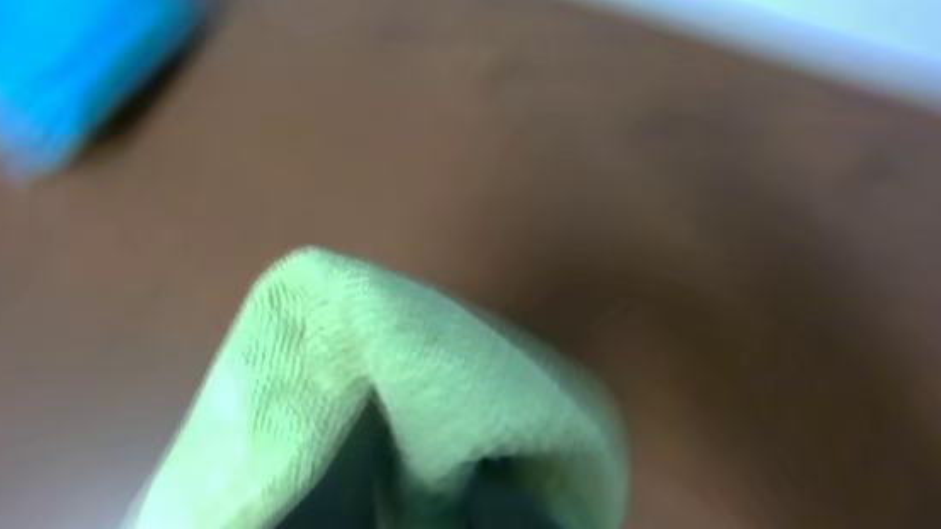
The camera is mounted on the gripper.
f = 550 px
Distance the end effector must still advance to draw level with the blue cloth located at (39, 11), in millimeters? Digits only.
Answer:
271
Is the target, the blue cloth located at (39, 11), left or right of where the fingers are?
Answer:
left
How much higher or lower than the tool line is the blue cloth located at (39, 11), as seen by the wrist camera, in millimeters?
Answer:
up 50
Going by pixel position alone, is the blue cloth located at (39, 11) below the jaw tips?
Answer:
no
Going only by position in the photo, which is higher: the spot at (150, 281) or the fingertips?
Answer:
the spot at (150, 281)
